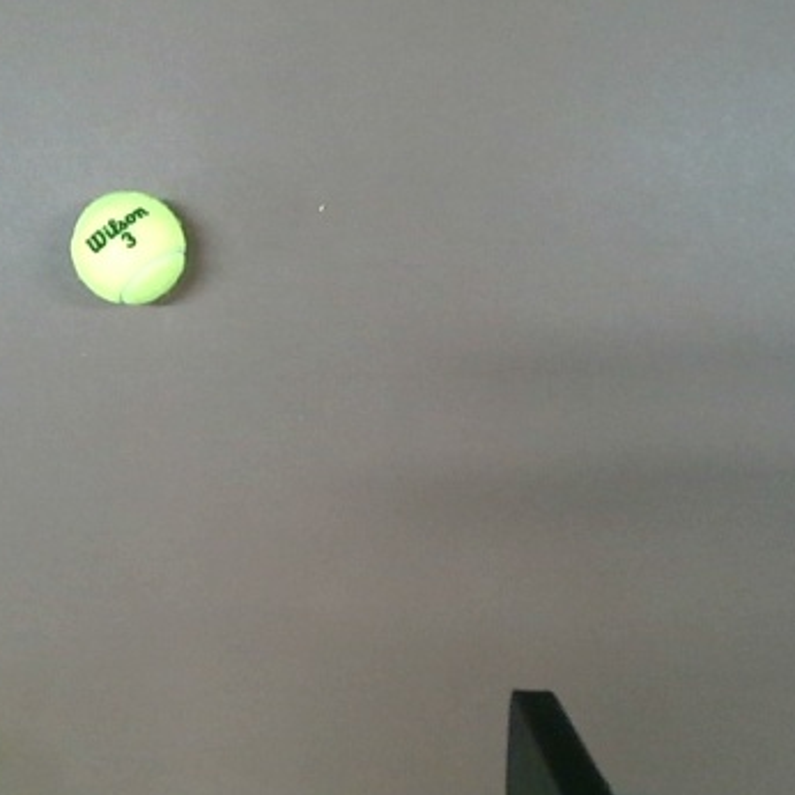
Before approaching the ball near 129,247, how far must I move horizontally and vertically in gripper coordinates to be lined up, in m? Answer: Left by 0.091 meters, then up by 0.121 meters
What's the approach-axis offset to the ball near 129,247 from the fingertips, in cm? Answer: Roughly 36.5 centimeters
